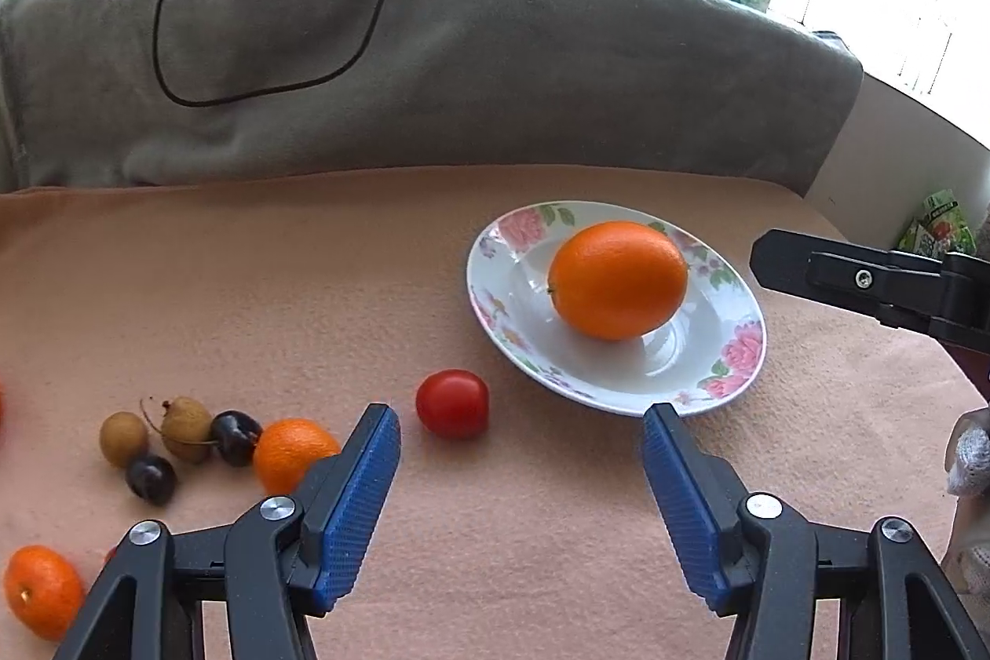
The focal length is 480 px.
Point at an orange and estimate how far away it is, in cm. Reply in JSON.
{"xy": [619, 279], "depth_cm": 24.6}
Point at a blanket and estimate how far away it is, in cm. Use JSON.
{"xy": [515, 591], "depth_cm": 16.0}
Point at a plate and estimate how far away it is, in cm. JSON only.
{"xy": [743, 351], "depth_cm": 25.1}
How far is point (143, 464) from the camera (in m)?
0.149
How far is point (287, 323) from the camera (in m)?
0.243
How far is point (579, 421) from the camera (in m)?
0.230
